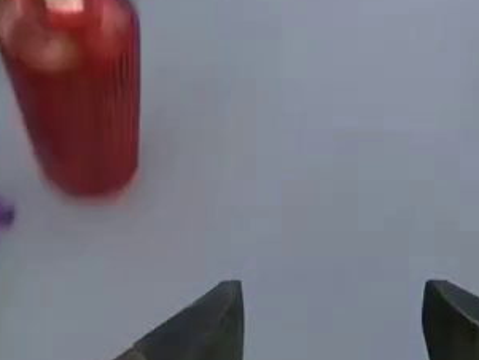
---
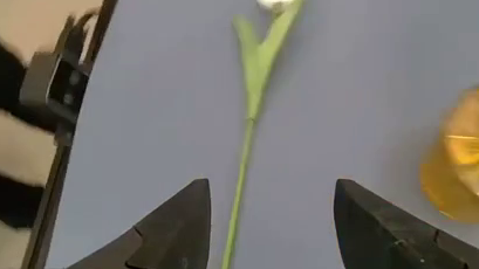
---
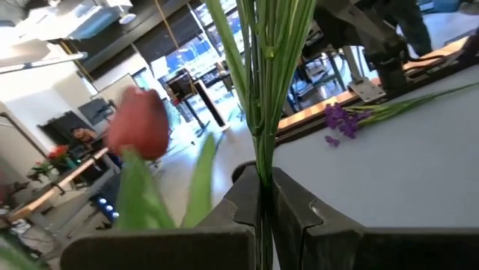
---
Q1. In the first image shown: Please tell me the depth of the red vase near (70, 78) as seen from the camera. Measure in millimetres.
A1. I'd estimate 193 mm.

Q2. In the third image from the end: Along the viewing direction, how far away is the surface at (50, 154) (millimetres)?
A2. 233 mm.

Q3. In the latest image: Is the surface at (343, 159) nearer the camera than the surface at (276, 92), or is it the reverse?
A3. The surface at (276, 92).

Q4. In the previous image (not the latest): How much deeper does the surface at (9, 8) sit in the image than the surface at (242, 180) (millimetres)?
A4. The surface at (9, 8) sits 1291 mm further back.

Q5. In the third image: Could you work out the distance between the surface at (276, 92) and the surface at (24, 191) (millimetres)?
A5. Estimated: 3751 mm.

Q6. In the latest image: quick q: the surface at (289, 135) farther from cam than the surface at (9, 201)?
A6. nope

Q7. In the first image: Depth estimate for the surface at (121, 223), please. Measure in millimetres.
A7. 289 mm.

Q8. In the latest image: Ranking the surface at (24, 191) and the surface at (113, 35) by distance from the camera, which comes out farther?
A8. The more distant is the surface at (113, 35).

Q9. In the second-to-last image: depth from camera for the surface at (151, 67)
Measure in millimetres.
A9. The surface at (151, 67) sits about 331 mm away.

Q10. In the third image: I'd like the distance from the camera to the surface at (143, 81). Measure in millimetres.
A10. 4899 mm or so.

